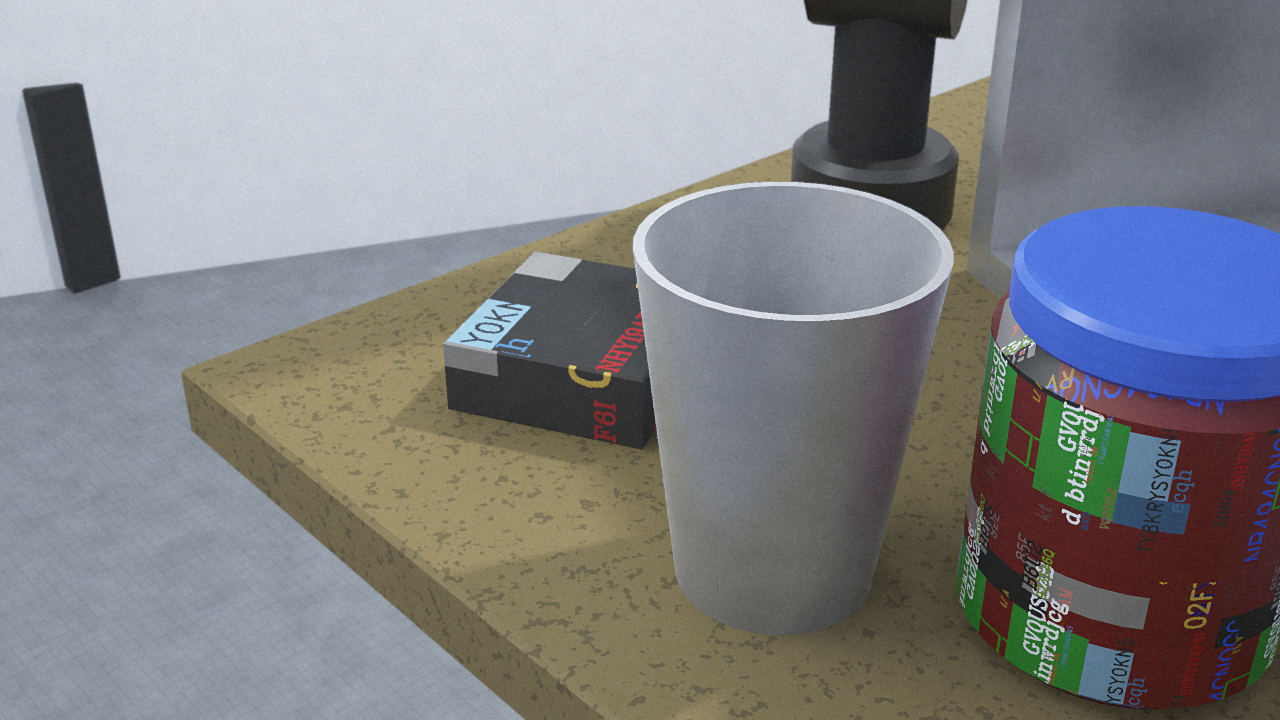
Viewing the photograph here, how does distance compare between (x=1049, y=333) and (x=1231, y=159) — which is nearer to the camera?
(x=1049, y=333)

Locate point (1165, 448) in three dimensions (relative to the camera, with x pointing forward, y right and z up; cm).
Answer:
(34.4, 12.3, -2.1)

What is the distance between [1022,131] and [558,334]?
0.203 m

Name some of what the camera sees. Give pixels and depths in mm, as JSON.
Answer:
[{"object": "cup", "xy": [784, 389], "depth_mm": 363}, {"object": "box", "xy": [557, 353], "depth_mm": 498}]

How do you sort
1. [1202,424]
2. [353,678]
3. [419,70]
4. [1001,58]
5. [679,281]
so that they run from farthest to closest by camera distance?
[419,70] → [353,678] → [1001,58] → [679,281] → [1202,424]

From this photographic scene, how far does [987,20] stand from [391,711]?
1979 millimetres

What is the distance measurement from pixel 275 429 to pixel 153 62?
2186mm

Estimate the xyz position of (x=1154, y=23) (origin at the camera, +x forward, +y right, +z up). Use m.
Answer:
(0.564, 0.197, 0.129)

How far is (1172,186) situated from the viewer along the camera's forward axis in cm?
60.5

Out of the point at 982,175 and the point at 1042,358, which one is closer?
the point at 1042,358

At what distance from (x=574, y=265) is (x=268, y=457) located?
13.3cm

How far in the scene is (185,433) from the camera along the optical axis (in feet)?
7.321

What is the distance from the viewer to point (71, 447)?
2.198 metres

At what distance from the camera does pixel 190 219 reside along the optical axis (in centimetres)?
266.2

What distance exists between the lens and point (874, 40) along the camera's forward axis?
1.972ft

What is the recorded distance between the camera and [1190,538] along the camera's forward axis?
355 millimetres

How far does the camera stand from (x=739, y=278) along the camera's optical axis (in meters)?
0.430

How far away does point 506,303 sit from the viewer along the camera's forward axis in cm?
52.9
